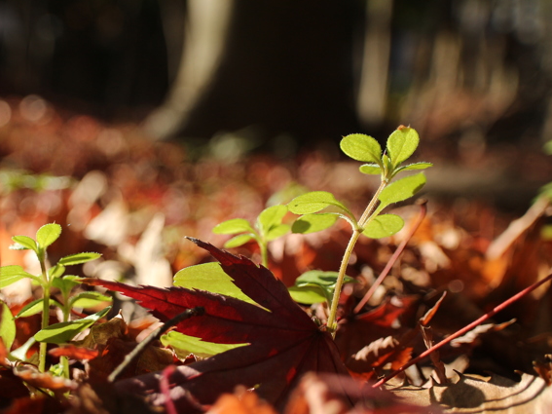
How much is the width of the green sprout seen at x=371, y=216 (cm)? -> 2.3 centimeters
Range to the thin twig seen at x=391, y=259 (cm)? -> 21.9 centimeters
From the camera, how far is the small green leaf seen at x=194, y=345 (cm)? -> 19.4 centimeters
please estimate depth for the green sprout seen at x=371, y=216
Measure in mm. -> 204 millimeters
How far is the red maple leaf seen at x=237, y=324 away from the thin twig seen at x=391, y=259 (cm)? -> 5.3 centimeters
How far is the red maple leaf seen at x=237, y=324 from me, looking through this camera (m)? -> 0.192 meters
